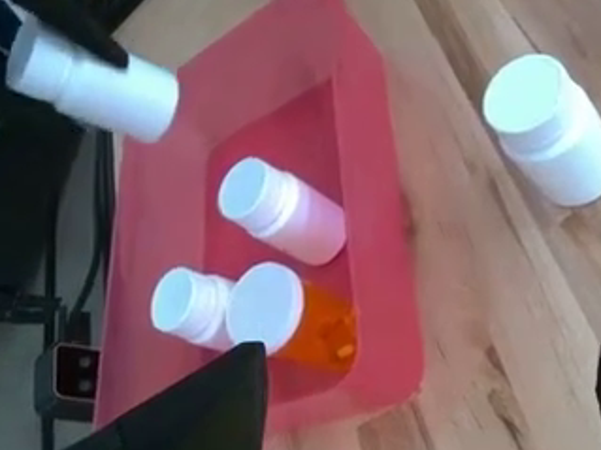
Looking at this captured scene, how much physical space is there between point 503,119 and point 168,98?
17.4 centimetres

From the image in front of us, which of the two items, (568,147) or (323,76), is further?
(323,76)

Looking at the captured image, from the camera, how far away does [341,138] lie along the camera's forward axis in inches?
11.97

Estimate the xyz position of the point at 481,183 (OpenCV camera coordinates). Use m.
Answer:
(0.097, -0.022, 0.319)

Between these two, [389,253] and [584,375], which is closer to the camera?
[584,375]

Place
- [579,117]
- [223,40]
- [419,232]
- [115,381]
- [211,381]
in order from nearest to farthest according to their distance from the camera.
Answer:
[211,381]
[579,117]
[419,232]
[115,381]
[223,40]

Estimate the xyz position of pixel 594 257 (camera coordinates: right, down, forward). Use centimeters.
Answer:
(13.3, 1.4, 26.2)

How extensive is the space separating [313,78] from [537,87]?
225 mm

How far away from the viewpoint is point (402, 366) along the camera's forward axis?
0.928 feet

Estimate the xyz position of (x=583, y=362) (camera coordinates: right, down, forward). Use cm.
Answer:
(12.2, 5.9, 24.8)

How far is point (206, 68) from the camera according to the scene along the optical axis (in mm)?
434

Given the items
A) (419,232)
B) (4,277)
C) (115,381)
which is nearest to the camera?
(419,232)

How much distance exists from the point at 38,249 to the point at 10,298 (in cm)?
23.7

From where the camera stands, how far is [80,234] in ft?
8.40

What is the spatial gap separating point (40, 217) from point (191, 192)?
245.1 centimetres

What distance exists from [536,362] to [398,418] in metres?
0.08

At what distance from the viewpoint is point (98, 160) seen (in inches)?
24.98

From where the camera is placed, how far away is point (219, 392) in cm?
8.4

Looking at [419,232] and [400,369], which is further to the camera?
[419,232]

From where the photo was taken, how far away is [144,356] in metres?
0.39

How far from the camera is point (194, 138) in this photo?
19.25 inches

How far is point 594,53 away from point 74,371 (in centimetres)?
38.4

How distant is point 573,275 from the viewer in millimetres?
265
